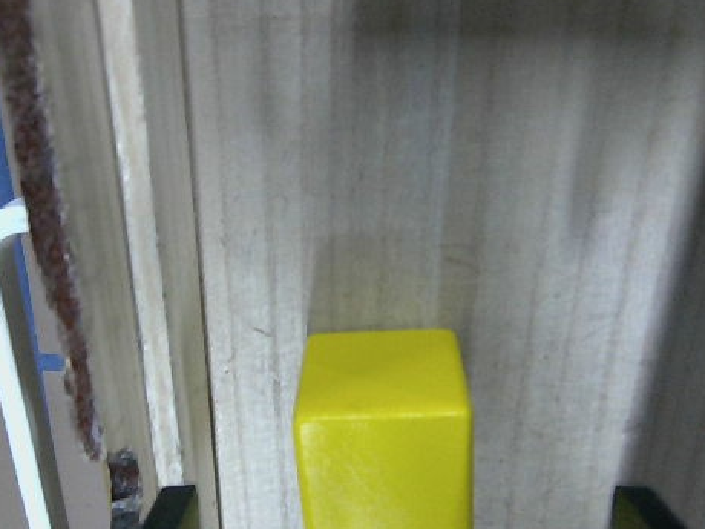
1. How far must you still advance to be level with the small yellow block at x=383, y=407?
~3.1 cm.
